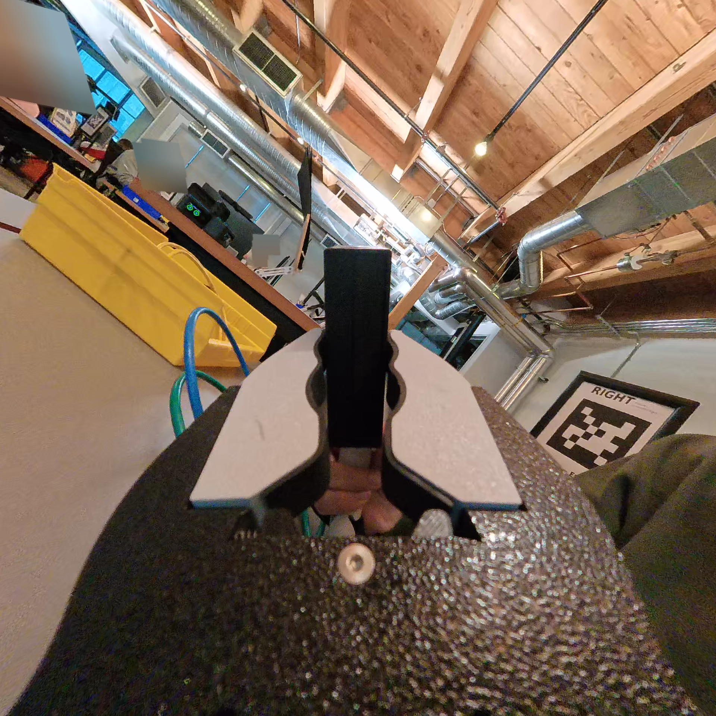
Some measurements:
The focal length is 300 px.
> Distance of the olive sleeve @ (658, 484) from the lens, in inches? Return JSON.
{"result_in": 11.8}
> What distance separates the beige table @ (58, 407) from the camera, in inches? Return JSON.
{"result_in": 7.8}
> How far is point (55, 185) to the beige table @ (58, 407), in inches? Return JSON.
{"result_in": 13.7}
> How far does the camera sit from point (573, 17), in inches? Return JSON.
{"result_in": 76.3}
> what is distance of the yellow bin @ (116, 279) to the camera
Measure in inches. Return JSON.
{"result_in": 14.6}
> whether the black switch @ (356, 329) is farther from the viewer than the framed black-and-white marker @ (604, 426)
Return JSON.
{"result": false}
